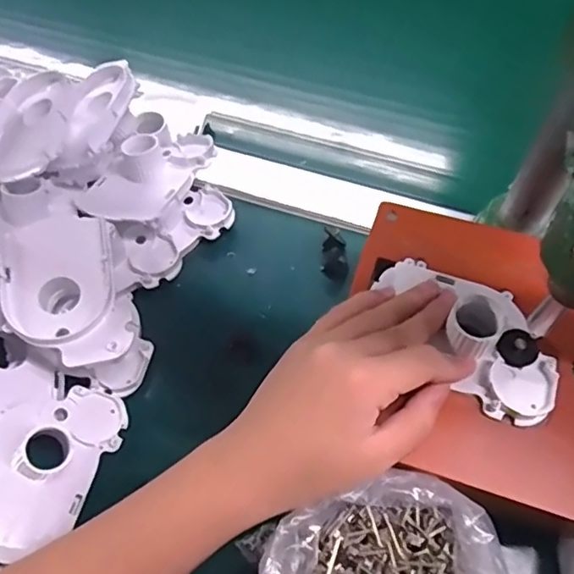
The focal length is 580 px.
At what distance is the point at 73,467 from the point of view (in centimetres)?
34.1

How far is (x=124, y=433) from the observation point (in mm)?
361

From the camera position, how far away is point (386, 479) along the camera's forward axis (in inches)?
10.85

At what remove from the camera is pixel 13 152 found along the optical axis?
0.39 meters

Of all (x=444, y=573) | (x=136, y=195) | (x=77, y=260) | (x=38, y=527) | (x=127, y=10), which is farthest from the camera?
(x=127, y=10)

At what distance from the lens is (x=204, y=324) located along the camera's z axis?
1.287 ft

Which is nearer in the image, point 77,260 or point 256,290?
point 77,260

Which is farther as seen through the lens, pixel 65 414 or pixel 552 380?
pixel 65 414

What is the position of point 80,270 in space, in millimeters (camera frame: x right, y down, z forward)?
(-126, -10, 353)

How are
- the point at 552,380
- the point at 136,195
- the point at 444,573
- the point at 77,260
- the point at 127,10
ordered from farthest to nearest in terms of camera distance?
the point at 127,10, the point at 136,195, the point at 77,260, the point at 552,380, the point at 444,573

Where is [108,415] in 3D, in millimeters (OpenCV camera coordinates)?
(-112, 81, 361)

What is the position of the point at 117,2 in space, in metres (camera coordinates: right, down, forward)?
(-0.454, -0.762, 1.540)

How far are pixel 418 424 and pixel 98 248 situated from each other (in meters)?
0.22

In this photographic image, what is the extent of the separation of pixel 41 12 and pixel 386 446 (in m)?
1.59

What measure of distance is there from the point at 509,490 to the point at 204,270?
0.24 metres

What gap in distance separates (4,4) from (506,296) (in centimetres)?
157.4

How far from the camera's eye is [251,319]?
39.6 centimetres

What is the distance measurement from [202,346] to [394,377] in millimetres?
165

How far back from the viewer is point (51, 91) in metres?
0.41

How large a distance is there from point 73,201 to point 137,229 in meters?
0.05

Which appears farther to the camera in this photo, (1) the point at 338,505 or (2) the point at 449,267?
(2) the point at 449,267

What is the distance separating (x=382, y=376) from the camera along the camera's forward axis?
25.7 cm

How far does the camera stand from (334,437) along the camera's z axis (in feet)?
0.84
